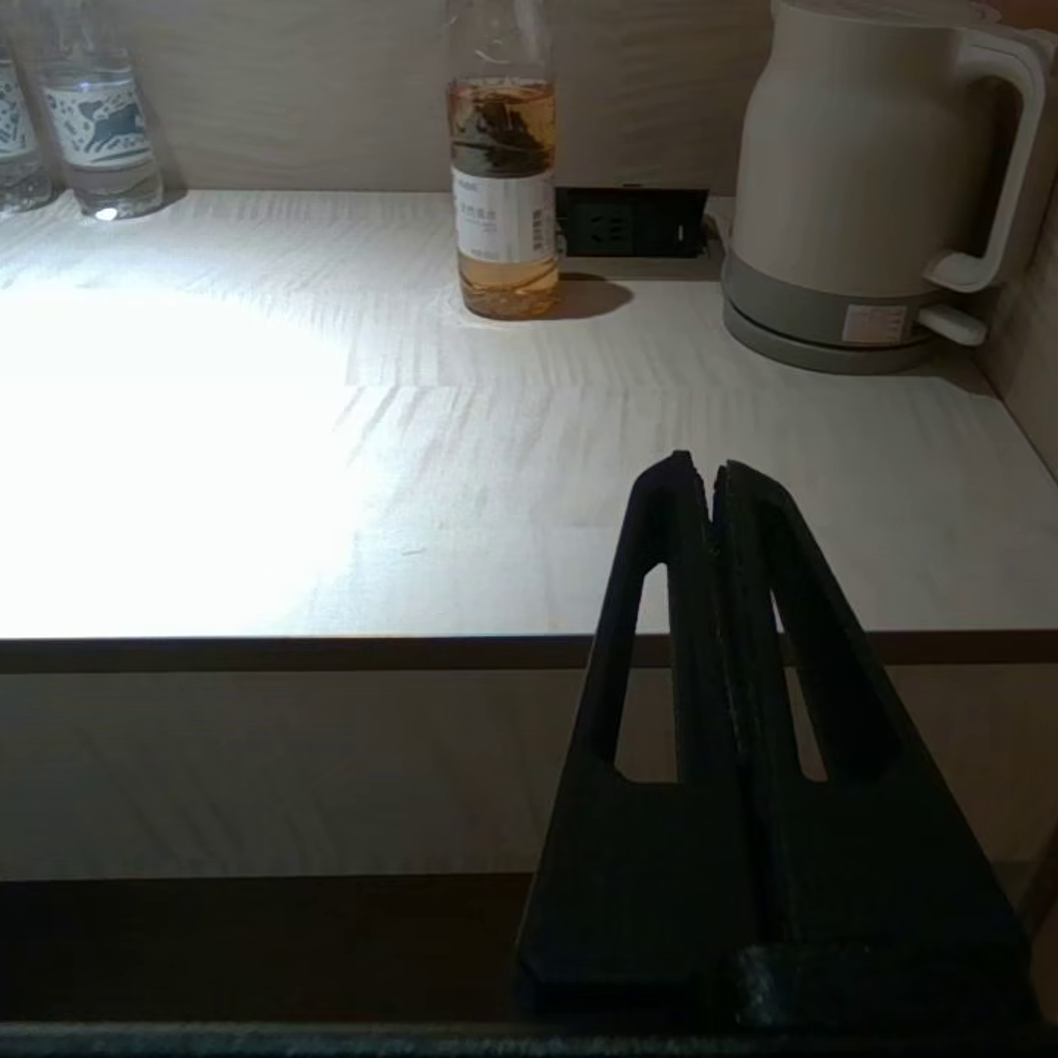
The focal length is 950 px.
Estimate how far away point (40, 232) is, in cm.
68.9
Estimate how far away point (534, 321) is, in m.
0.600
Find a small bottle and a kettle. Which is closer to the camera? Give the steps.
Small bottle: pixel (85, 71), depth: about 65.7 cm
Kettle: pixel (869, 122), depth: about 47.9 cm
Depths: 47.9 < 65.7
Closer to the camera: kettle
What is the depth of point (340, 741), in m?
0.410
